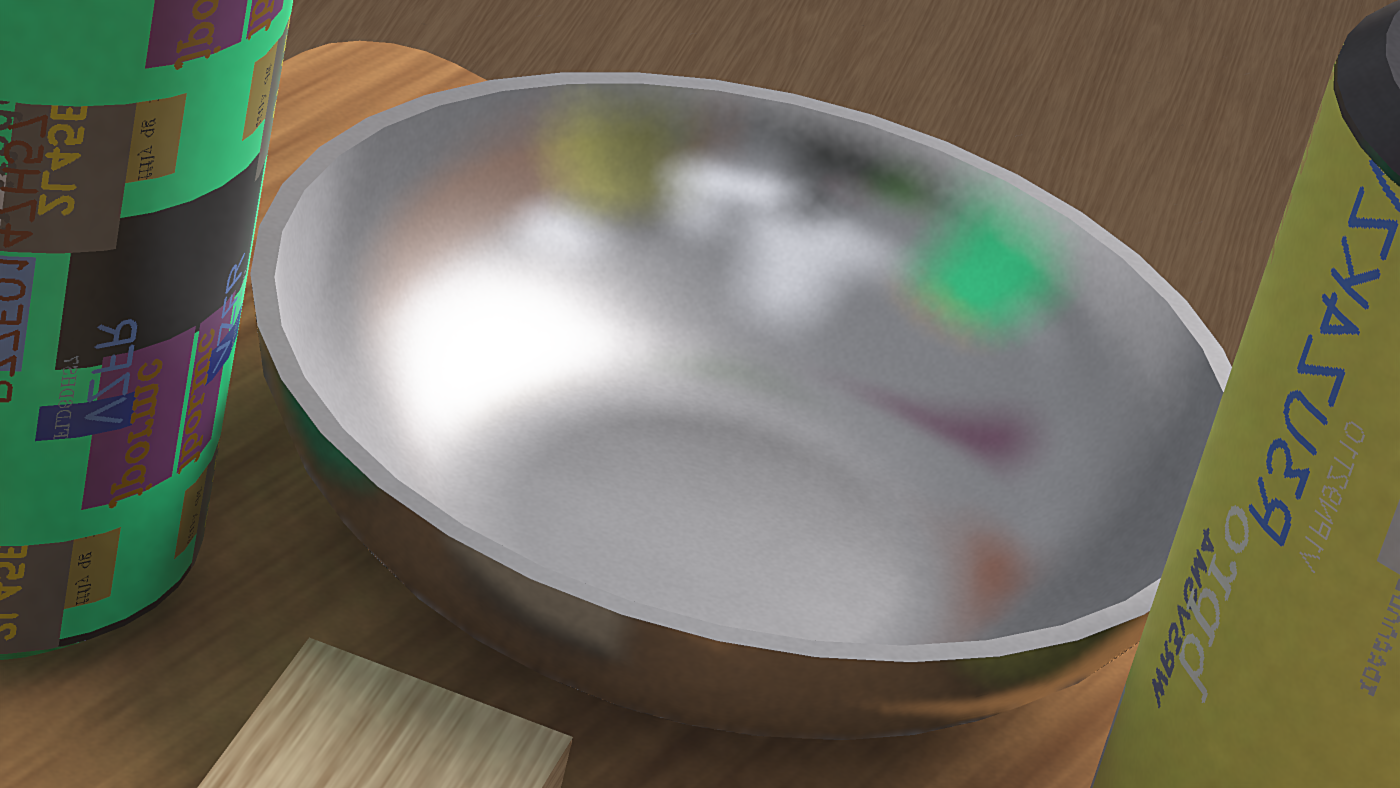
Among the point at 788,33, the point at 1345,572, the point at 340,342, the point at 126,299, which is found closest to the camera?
the point at 1345,572

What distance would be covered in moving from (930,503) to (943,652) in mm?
83

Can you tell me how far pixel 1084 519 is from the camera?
519 mm

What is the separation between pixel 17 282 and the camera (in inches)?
17.02

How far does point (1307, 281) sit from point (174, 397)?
5.27 inches

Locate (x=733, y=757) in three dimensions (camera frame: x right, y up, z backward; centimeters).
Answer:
(0.4, -4.5, -48.4)

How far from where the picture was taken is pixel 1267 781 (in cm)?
42.4

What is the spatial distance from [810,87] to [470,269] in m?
1.650

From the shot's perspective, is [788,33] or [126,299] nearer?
[126,299]

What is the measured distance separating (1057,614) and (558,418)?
0.075 m

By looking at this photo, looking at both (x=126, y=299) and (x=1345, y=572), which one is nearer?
(x=1345, y=572)

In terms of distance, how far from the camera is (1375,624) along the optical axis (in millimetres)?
408

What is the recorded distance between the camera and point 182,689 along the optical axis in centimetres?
47.3

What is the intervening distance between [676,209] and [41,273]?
0.138m

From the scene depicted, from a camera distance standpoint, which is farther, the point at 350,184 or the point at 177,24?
the point at 350,184

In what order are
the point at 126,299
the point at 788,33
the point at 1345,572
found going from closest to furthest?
the point at 1345,572, the point at 126,299, the point at 788,33

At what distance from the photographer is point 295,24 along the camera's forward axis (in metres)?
2.116

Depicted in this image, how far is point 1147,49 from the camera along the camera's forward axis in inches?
90.44

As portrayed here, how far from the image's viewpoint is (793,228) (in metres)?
0.552

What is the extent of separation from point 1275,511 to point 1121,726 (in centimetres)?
4.7

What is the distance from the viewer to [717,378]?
545 millimetres

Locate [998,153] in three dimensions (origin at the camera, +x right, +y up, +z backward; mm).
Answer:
(164, 132, -2157)

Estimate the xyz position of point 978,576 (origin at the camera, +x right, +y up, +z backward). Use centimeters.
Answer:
(3.7, -2.4, -51.8)
